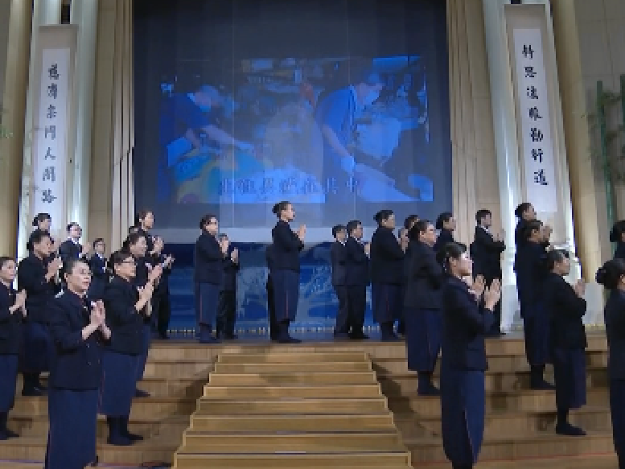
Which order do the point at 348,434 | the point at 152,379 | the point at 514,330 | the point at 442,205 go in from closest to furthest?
the point at 348,434
the point at 152,379
the point at 514,330
the point at 442,205

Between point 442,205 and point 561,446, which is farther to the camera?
point 442,205

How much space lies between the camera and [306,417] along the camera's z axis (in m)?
4.46

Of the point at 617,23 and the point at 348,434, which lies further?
the point at 617,23

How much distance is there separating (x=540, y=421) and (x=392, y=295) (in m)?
1.82

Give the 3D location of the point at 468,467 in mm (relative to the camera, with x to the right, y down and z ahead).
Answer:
(886, 1328, 3902)

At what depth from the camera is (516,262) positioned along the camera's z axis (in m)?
6.02

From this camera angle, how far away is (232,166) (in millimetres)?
10197

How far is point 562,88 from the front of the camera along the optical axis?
9.56 metres

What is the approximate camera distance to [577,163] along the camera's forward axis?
29.9ft

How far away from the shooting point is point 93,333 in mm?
3908

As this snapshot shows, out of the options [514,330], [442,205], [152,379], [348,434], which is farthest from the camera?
[442,205]

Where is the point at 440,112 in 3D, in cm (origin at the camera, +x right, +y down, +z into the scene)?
(191, -183, 1029)

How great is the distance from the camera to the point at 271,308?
268 inches

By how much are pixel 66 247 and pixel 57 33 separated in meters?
3.84

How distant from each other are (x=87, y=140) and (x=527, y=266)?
631 centimetres

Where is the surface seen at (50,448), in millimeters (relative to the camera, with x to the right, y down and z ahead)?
(-1473, 1202, 3763)

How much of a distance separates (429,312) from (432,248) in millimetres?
511

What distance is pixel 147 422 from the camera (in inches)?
204

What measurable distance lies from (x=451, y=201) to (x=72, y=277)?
7.05 metres

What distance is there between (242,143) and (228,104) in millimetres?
660

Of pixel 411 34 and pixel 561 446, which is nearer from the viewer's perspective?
pixel 561 446

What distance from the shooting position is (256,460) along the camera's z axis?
3899 mm
